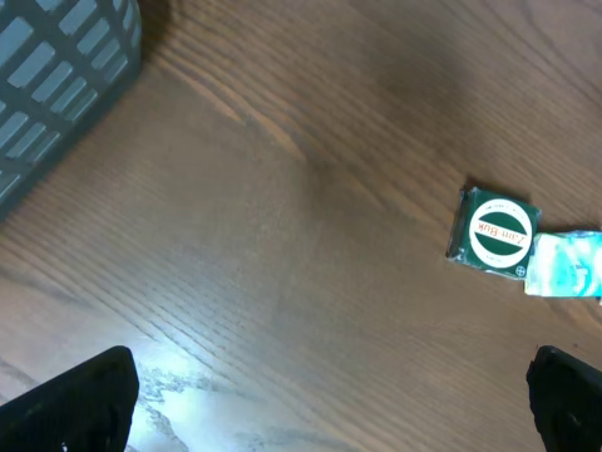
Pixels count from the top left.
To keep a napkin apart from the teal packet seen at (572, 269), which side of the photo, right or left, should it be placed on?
left

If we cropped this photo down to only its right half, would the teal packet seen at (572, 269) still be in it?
yes

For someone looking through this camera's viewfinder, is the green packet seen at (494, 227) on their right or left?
right

